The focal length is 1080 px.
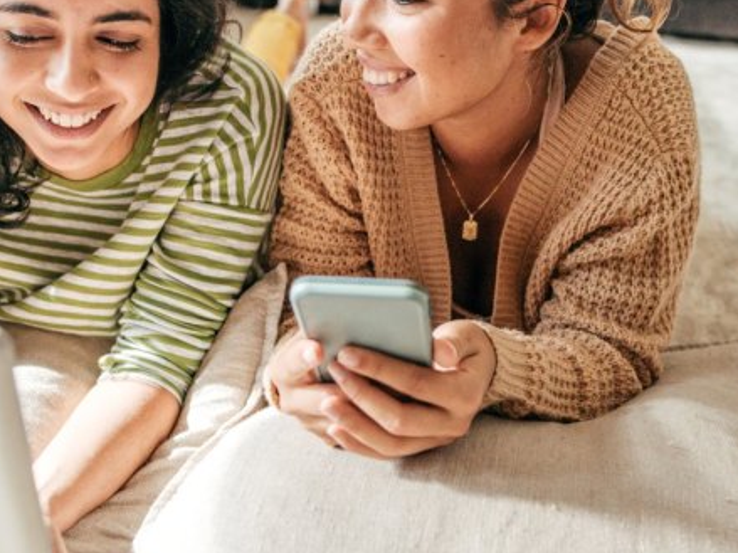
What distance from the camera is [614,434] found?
3.52ft

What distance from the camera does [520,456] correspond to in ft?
3.34

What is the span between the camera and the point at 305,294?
84 cm

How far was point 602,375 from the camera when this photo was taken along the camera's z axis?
115cm

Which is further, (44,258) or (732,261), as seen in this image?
(732,261)

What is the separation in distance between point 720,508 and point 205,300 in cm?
61

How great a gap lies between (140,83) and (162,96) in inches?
3.9

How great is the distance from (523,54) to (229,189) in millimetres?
375

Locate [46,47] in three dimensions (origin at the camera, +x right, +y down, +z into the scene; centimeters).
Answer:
(-32, -22, 108)

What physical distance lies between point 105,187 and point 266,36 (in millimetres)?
1401

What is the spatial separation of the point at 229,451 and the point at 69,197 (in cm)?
38

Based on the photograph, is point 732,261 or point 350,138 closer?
point 350,138

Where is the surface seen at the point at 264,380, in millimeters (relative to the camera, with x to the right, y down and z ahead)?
(-104, 104, 1112)

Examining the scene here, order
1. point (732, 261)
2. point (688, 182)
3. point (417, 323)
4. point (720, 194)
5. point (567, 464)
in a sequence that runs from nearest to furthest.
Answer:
point (417, 323), point (567, 464), point (688, 182), point (732, 261), point (720, 194)

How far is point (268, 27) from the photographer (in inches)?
103

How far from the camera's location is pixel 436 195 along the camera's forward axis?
4.27ft

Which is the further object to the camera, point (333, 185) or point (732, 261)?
point (732, 261)

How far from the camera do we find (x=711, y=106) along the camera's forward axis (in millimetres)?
3248

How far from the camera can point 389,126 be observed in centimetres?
127

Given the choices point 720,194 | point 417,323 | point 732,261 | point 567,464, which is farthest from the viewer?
point 720,194

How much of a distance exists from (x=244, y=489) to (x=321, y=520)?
82 mm

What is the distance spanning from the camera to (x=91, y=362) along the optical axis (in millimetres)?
1294

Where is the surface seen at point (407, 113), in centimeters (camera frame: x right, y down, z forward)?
(4, -18, 119)
